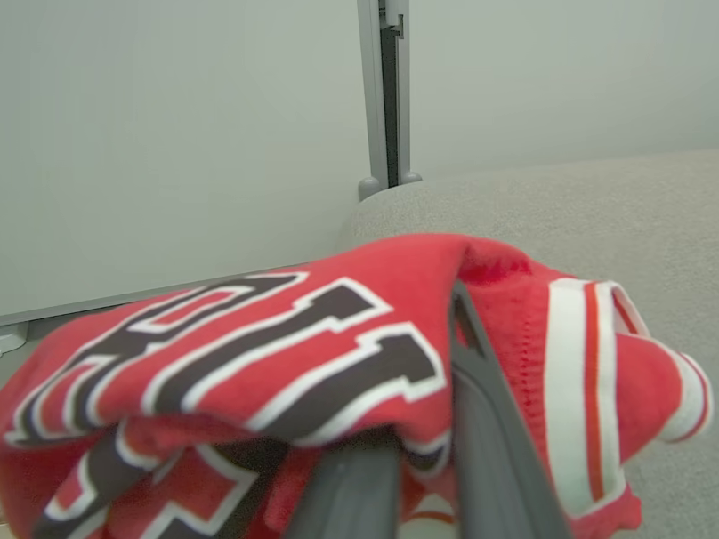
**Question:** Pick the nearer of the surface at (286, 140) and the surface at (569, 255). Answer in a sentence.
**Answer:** That would be the surface at (569, 255).

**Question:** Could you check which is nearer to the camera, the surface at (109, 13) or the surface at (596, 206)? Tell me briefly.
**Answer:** Going with the surface at (596, 206).

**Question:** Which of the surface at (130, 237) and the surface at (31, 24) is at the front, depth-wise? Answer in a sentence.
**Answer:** The surface at (31, 24) is nearer.

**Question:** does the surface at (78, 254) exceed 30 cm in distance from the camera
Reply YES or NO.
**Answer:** YES.

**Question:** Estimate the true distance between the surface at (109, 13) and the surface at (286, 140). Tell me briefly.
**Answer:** Close to 26.9 cm.

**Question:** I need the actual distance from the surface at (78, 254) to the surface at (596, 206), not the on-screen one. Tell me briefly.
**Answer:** 79.2 cm

